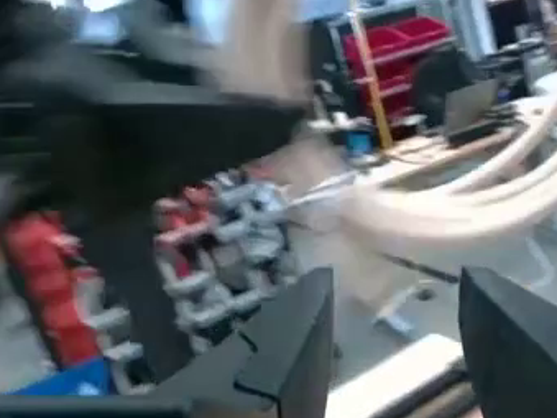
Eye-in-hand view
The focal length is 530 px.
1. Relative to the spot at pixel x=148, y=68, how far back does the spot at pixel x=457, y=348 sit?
Something like 617 millimeters.
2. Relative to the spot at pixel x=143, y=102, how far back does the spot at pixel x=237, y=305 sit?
Something like 2193 millimeters.
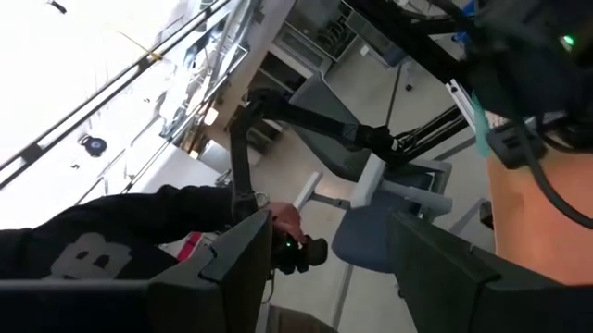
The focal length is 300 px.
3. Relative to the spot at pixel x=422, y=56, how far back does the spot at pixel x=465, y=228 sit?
Something like 967 millimeters.
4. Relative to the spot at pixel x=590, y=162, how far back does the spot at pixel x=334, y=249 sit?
Something like 1049 millimeters.
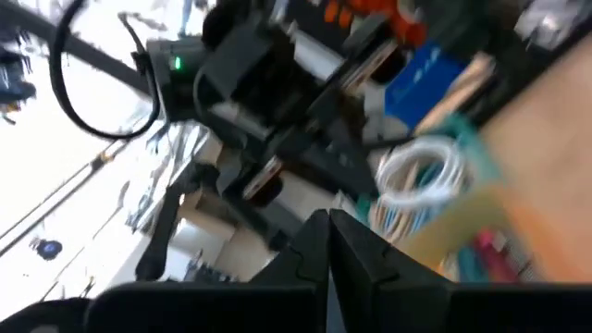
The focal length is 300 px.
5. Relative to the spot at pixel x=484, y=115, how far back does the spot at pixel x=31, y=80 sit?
Something like 1639 millimeters.
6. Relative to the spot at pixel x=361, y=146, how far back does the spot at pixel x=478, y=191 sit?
Something like 145 millimeters.
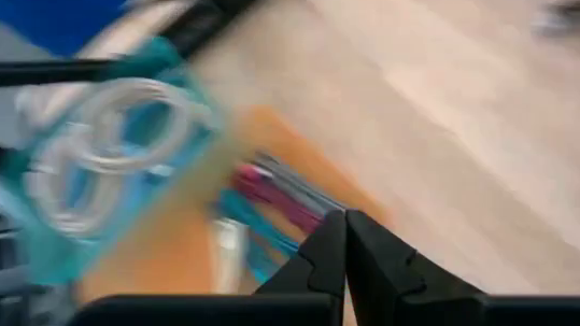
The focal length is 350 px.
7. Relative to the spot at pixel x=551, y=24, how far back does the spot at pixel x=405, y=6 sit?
Something like 64 millimeters.
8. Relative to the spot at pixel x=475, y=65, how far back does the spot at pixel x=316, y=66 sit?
Something like 65 millimeters.
